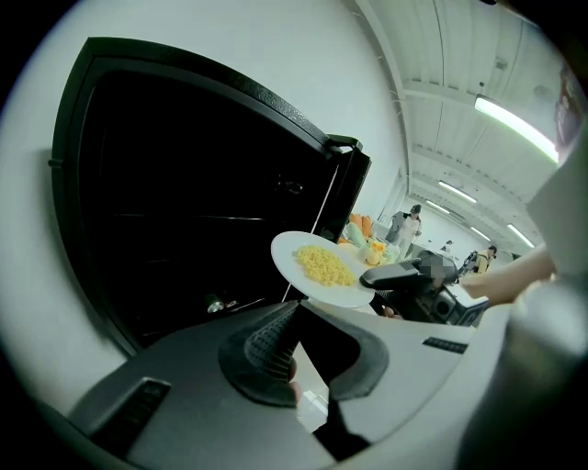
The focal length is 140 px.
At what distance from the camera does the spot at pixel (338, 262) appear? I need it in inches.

7.5

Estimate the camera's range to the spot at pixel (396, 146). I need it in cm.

199.2

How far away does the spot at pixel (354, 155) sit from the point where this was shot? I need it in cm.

21.3

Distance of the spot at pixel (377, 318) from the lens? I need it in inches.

2.7

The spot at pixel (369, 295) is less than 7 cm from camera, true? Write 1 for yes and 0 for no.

0

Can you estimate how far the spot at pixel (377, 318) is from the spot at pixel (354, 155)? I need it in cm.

24.3

